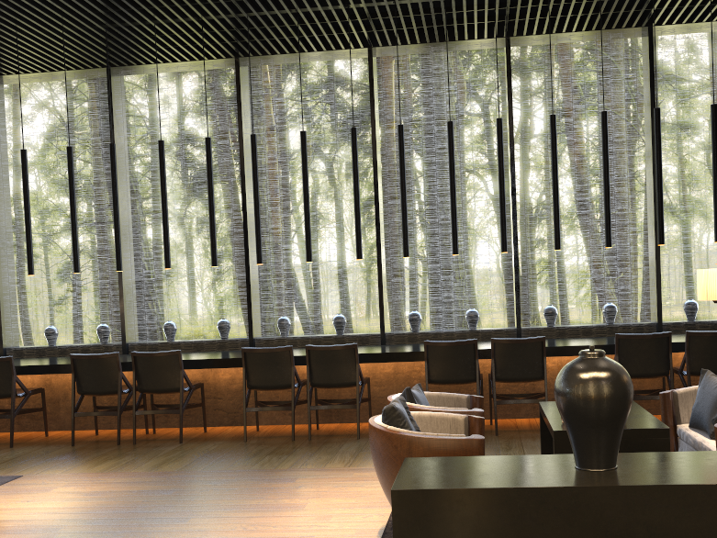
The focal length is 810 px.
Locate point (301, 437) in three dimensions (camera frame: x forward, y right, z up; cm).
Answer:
(717, -51, -150)

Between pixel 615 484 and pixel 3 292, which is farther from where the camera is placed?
pixel 3 292

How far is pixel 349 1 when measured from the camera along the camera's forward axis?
27.3 ft

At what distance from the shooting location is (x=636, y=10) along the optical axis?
831 cm

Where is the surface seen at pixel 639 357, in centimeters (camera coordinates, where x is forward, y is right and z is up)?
(670, 236, -74)

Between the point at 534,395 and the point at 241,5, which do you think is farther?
the point at 241,5

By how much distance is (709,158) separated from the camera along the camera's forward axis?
68.6 feet

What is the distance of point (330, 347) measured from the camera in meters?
7.01

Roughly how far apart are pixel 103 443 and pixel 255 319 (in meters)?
2.44

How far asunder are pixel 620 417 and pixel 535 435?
371 cm

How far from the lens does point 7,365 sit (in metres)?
7.53

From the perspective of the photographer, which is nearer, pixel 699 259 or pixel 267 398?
pixel 267 398

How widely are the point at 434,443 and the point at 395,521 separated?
834 mm

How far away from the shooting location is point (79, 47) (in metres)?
8.77

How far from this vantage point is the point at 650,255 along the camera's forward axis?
8824mm

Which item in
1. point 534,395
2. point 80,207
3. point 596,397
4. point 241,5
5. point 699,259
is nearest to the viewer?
point 596,397

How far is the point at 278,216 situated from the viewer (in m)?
9.26

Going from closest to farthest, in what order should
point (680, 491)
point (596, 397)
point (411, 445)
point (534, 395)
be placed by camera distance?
point (680, 491) → point (596, 397) → point (411, 445) → point (534, 395)

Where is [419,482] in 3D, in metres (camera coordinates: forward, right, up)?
(3.10, 0.23, -0.83)

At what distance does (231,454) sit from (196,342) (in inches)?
120

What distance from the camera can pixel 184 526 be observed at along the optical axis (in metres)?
4.52

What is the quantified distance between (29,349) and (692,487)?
8497 mm

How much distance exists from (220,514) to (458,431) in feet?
4.90
